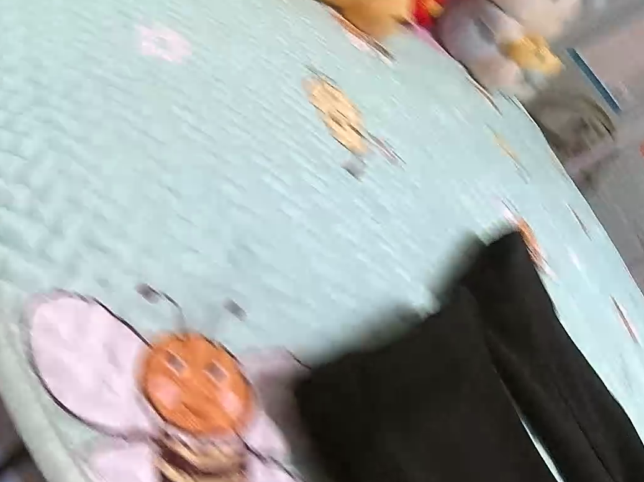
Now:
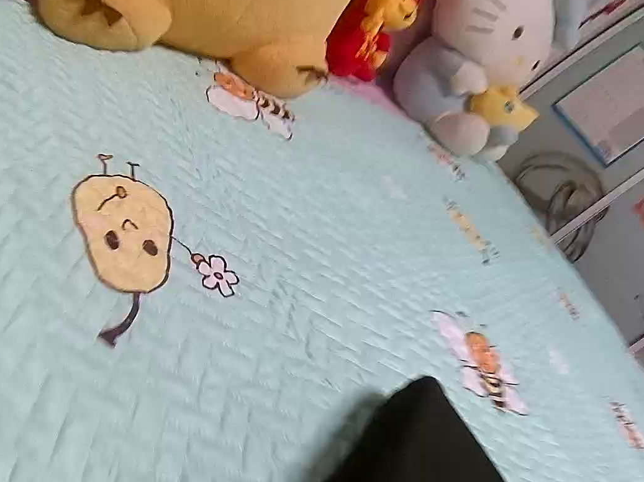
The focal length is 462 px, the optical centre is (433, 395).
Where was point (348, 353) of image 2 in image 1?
[463, 213]
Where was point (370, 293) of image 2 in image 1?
[465, 183]
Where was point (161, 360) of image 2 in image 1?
[384, 191]
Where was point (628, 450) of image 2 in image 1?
[626, 336]
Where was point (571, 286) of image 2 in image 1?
[582, 209]
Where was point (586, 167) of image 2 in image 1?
[599, 109]
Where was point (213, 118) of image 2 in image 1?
[353, 53]
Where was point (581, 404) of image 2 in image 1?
[592, 291]
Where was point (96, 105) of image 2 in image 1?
[288, 32]
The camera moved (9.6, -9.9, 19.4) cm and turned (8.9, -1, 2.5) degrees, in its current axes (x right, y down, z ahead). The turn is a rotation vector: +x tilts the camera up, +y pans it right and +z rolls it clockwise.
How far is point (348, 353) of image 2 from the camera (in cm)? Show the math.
In image 1: (463, 213)
Lens distortion: too large to triangulate
Depth ≈ 32.7 cm
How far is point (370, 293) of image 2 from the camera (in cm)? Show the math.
In image 1: (465, 183)
Lens distortion: too large to triangulate
Depth ≈ 39.3 cm
